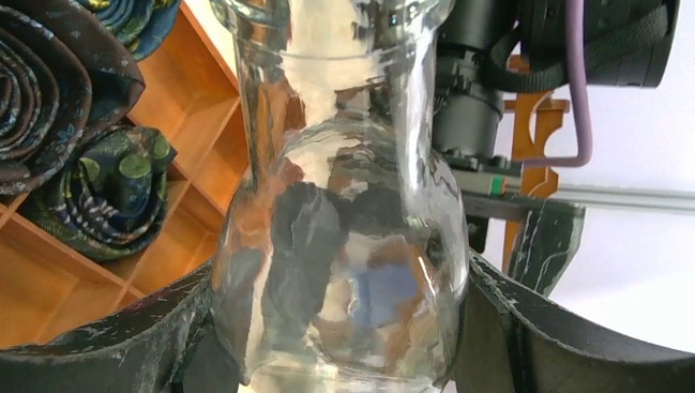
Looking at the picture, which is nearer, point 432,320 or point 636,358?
point 636,358

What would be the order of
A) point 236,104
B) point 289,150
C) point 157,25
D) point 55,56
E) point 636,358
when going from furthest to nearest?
point 236,104 > point 157,25 > point 55,56 > point 289,150 > point 636,358

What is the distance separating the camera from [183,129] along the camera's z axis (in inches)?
14.51

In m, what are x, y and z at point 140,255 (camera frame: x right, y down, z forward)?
(-0.132, 0.037, 0.299)

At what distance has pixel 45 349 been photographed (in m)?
0.07

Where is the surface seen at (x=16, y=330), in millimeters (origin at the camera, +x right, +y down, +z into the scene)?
(-195, 79, 278)

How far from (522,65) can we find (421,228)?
17.4 centimetres

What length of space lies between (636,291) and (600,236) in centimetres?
11.8

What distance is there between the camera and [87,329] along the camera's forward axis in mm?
83

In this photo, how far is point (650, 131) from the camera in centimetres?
74.3

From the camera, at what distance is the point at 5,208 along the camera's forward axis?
22.7 cm

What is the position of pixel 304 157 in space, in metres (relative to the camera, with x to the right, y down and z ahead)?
(-0.007, -0.007, 0.080)

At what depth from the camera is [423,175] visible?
0.292ft

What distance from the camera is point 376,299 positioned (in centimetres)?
8.5

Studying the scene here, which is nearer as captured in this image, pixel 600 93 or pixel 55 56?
pixel 55 56

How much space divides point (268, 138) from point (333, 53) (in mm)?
21

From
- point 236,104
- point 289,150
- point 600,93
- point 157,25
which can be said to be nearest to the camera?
point 289,150

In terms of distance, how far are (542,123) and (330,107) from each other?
2.156ft

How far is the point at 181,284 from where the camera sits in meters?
0.11

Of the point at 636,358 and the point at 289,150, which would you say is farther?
the point at 289,150

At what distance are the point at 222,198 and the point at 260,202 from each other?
348mm

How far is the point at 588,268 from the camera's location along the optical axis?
0.81 meters

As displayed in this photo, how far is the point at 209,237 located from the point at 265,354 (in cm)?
33.3
